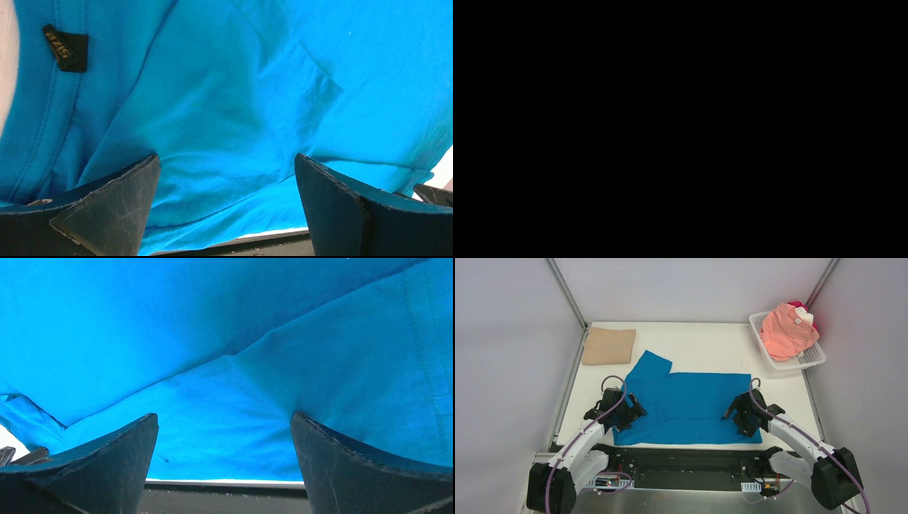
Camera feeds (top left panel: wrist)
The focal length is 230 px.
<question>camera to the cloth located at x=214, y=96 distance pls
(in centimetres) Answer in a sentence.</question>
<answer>Looking through the camera, the cloth located at x=214, y=96 is about 14.8 cm away.</answer>
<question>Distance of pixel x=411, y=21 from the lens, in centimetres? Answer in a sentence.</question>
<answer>Along the camera's viewing axis, pixel x=411, y=21 is 20.7 cm out.</answer>
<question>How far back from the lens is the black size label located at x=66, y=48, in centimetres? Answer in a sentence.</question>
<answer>Measured from the camera, the black size label located at x=66, y=48 is 9.7 cm away.</answer>
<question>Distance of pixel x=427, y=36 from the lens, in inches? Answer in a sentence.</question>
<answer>The depth of pixel x=427, y=36 is 9.1 in.</answer>
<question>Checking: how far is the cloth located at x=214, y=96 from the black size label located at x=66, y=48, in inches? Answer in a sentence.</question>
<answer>The vector from the cloth located at x=214, y=96 to the black size label located at x=66, y=48 has a length of 3.1 in.</answer>
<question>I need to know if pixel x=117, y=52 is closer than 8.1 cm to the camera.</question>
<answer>nope</answer>
